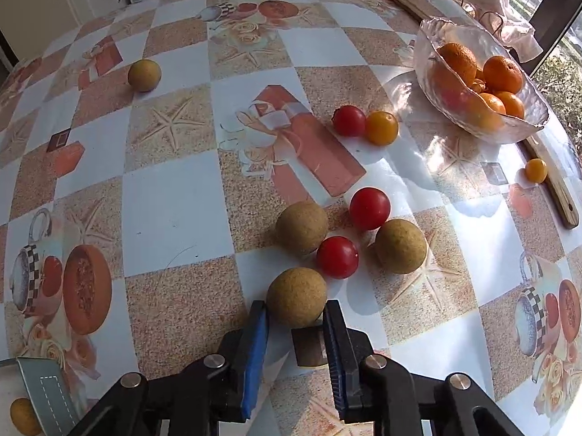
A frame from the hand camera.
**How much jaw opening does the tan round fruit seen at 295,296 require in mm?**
about 25 millimeters

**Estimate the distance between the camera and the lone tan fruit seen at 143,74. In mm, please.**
about 154 millimeters

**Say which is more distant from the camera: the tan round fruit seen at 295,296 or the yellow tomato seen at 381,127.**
the yellow tomato

